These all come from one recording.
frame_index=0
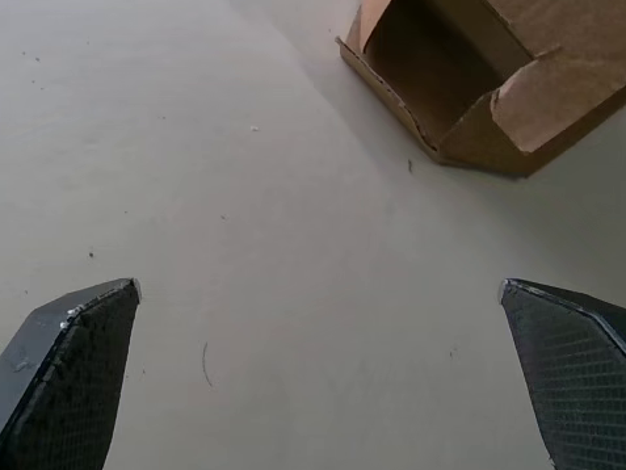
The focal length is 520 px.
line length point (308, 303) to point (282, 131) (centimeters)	6.0
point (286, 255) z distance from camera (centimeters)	15.0
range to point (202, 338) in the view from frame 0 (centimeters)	12.8
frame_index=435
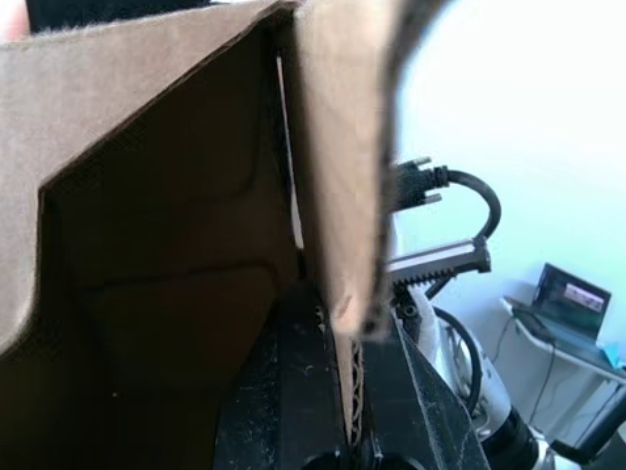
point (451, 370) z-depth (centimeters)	30.2
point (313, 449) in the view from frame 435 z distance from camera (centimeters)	6.0
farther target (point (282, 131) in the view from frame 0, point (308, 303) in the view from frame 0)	point (282, 131) in the view from frame 0
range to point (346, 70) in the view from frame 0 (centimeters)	19.4
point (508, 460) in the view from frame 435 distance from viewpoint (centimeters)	32.7
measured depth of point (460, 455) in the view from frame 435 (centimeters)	6.3
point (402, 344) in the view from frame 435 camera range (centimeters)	7.2
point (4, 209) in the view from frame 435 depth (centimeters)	5.4
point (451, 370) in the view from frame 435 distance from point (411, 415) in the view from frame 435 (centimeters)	25.3
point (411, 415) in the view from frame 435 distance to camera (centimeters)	6.4
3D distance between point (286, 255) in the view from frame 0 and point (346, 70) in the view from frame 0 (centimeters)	8.2
